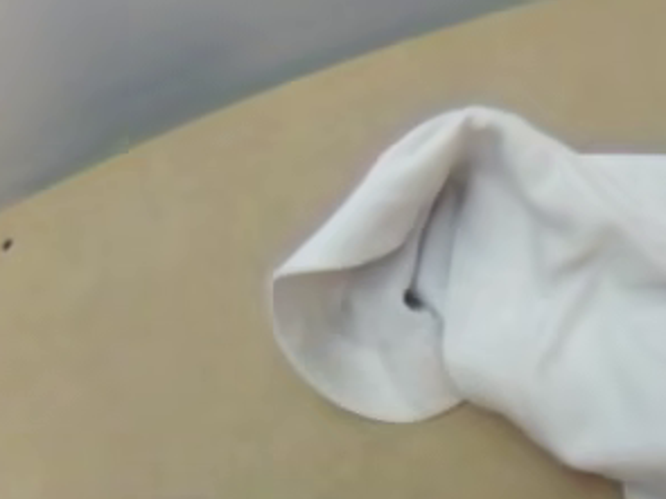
[request] From the camera, how far is the point at (423, 3), in mm? Digits only.
[reply] 492
[request] From where this photo was taken, how far away is the point at (253, 258), in mm? Digits only.
[reply] 312
[request] Does the point at (59, 378) or the point at (242, 418) sit farther from the camera?
[reply] point at (59, 378)
